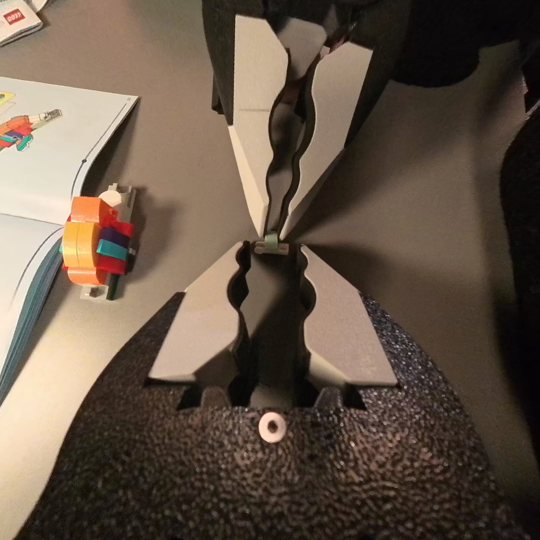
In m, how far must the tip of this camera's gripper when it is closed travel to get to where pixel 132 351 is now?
0.101

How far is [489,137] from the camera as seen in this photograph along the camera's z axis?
181 mm

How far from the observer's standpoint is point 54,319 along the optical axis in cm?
14.1

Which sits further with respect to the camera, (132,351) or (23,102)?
(23,102)

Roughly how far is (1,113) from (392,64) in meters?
0.272

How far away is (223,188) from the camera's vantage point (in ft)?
0.552

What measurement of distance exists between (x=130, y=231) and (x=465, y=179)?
24.2cm

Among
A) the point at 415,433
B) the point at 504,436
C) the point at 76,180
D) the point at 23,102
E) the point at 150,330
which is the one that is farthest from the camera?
the point at 23,102

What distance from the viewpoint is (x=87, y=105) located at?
18.4 cm

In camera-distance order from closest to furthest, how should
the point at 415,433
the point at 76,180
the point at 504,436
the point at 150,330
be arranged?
the point at 415,433, the point at 150,330, the point at 504,436, the point at 76,180

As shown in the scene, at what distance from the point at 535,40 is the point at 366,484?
363mm

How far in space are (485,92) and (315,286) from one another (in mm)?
249

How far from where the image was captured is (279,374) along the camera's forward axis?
0.439 feet

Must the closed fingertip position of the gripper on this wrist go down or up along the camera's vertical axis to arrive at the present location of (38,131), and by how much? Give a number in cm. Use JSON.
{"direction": "up", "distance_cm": 8.7}

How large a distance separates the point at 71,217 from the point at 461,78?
0.321 m

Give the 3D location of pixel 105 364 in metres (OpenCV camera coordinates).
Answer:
(-0.097, 0.056, 0.135)

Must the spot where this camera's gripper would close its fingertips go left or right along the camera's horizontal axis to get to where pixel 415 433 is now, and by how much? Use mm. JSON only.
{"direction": "right", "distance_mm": 33}

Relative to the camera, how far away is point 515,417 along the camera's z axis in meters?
0.127

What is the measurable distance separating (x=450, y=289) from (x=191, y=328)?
16.1 cm

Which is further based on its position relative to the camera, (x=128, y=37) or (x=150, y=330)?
(x=128, y=37)

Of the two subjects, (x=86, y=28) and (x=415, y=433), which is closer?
(x=415, y=433)

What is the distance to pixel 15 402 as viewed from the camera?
12.9 cm

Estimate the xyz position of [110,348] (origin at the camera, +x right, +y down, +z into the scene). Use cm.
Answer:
(-9.7, 4.7, 13.7)

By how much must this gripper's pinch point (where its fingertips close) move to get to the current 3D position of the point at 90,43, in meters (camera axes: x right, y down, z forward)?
(-0.165, -0.193, 0.056)

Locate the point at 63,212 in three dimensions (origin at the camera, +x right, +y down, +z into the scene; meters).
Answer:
(-0.142, -0.040, 0.156)

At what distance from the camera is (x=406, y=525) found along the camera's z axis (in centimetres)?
3.8

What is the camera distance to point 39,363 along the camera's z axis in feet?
0.441
